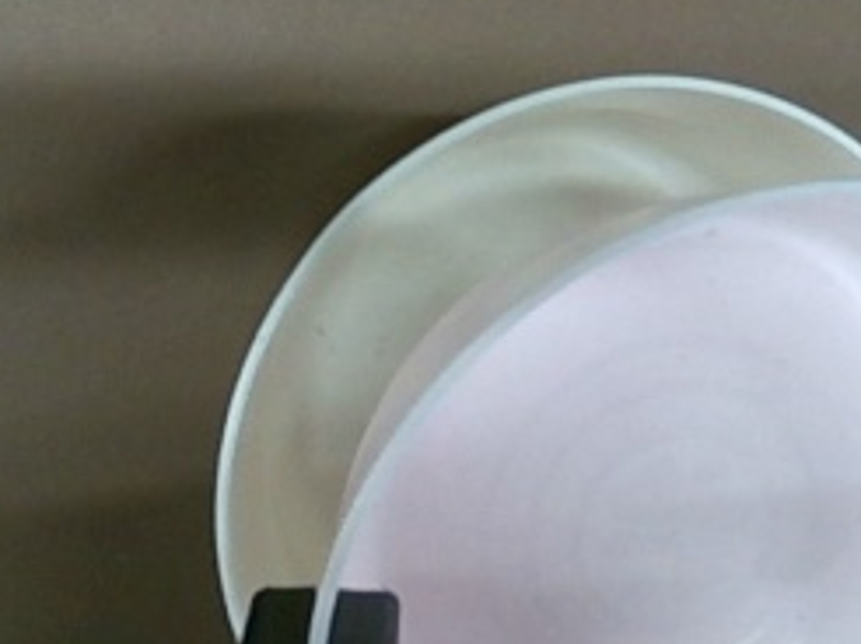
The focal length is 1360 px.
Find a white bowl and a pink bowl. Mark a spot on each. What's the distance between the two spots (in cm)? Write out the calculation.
White bowl: at (344, 334), depth: about 22.2 cm
Pink bowl: at (852, 530), depth: about 20.1 cm
Difference in the image plane: about 8.1 cm
Depth difference = 22.2 - 20.1 = 2.1 cm
Distance = sqrt(difference in the image plane^2 + depth difference^2) = sqrt(8.1^2 + 2.1^2) = 8.4 cm
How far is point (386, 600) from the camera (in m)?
0.159
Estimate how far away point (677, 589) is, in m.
0.202
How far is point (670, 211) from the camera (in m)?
0.151
